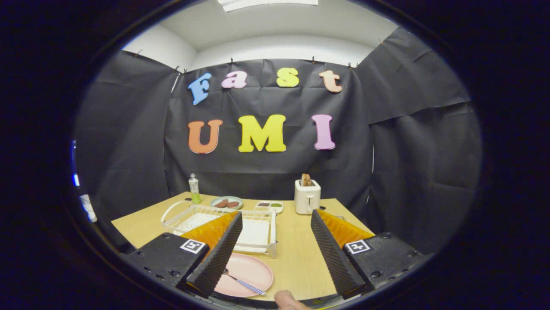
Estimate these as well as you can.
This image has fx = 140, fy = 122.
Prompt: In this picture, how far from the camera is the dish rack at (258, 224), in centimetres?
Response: about 52 centimetres

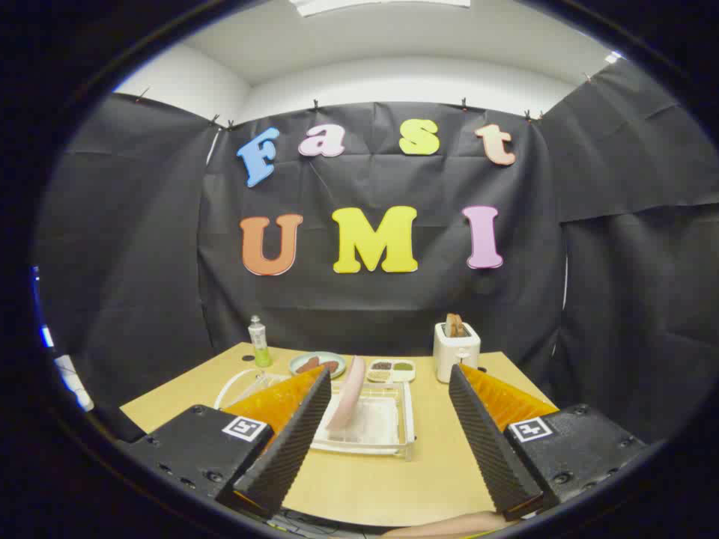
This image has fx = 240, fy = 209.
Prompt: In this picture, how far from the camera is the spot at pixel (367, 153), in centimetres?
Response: about 100 centimetres

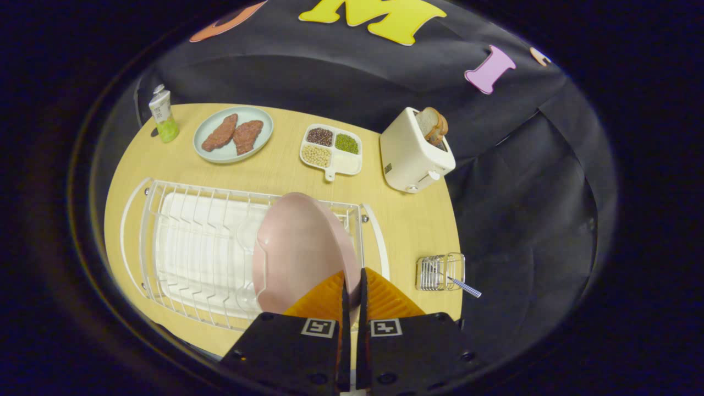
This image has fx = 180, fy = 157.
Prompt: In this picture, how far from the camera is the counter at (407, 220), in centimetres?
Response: about 45 centimetres

